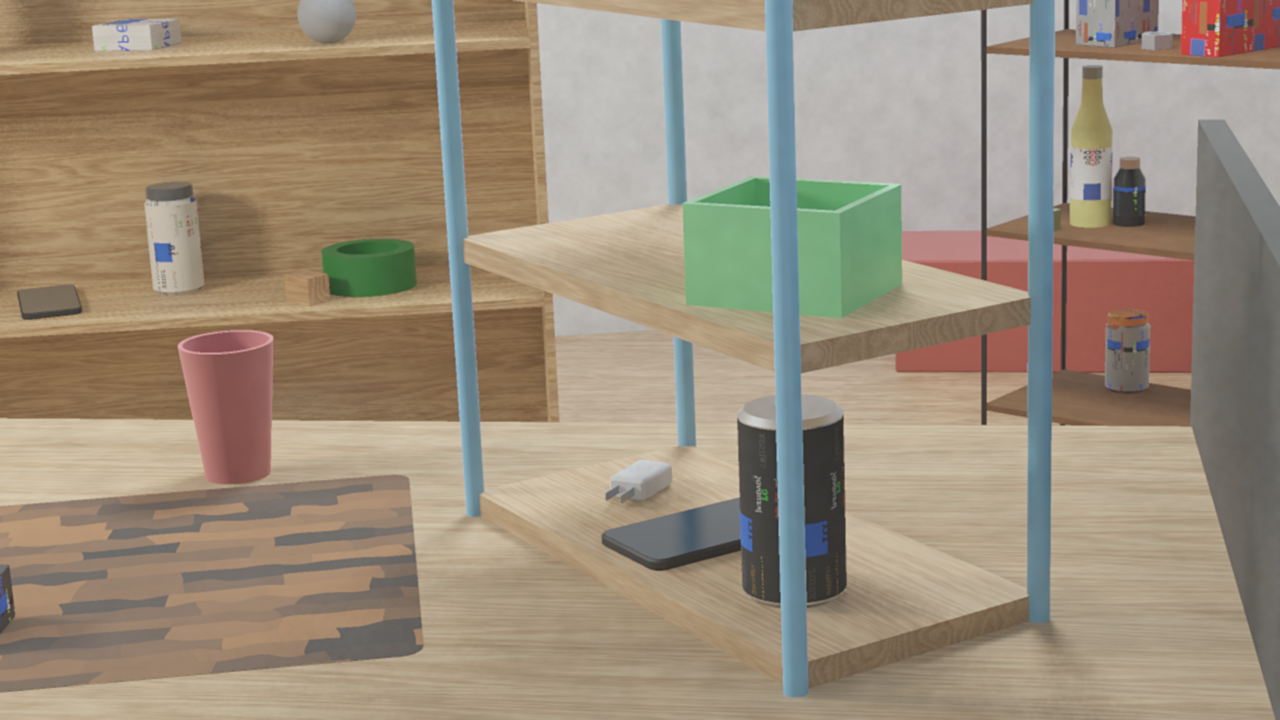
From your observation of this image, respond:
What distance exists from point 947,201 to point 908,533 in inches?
134.00

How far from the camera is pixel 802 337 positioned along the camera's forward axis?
3.970 feet

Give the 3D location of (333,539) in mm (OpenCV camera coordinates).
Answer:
(-220, 129, 1536)

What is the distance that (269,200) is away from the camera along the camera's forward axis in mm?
2670

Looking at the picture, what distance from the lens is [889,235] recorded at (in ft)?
4.273

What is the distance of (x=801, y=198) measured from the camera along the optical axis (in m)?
1.341

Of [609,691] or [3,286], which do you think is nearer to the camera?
[609,691]

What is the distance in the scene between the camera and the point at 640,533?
1.446 metres

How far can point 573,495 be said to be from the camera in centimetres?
155.6

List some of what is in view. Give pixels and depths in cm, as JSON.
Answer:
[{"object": "cup", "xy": [231, 402], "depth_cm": 164.7}, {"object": "can", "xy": [817, 500], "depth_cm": 130.5}]

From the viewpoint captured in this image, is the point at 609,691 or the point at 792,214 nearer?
the point at 792,214

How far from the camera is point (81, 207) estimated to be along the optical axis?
8.712ft

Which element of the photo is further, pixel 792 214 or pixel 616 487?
pixel 616 487

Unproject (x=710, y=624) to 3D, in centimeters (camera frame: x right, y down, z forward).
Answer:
(4.3, 16.3, 131.5)

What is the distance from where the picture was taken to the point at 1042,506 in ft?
4.300

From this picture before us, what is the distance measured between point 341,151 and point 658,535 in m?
1.334

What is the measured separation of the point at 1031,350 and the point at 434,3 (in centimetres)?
48.6

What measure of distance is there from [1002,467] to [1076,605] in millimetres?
285
